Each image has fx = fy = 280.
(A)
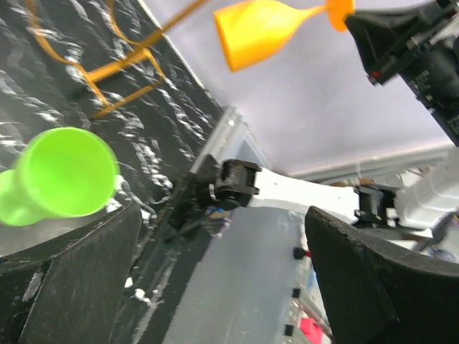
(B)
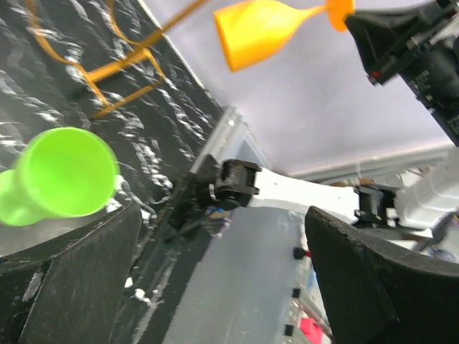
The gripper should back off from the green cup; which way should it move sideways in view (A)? Right
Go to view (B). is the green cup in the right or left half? Left
